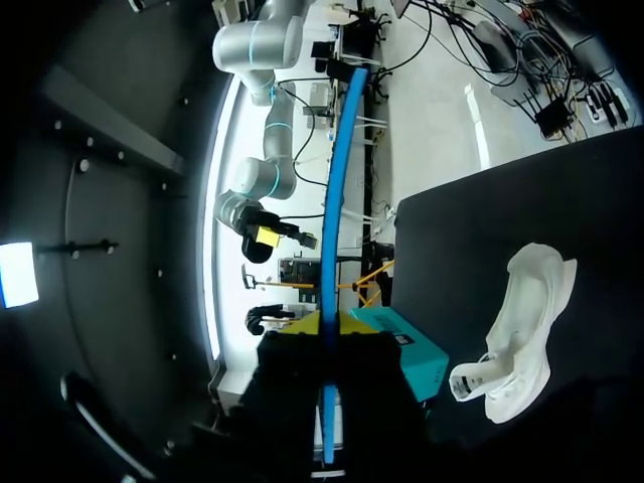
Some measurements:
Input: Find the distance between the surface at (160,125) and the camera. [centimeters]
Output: Approx. 212.4 centimeters.
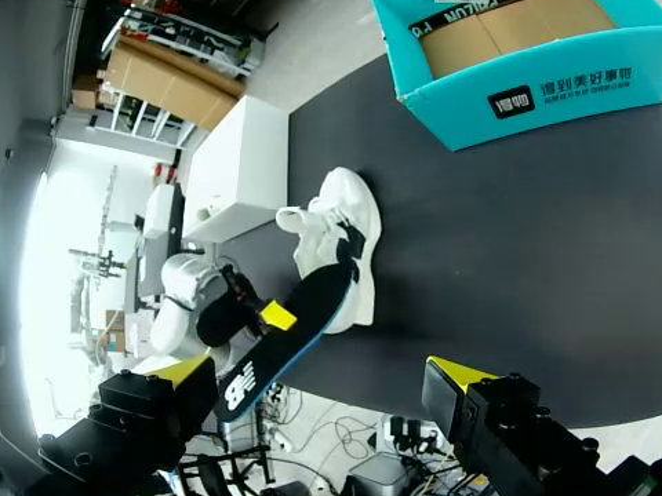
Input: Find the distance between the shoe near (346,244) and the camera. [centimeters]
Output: Approx. 45.7 centimeters.
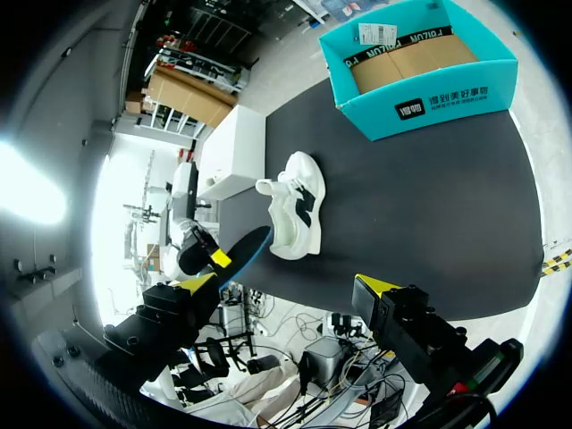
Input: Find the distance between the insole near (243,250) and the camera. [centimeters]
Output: Approx. 37.7 centimeters.
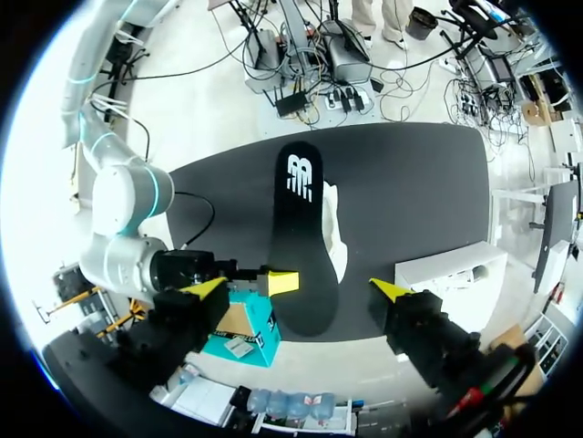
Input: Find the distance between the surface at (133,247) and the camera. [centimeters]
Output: Approx. 18.3 centimeters.
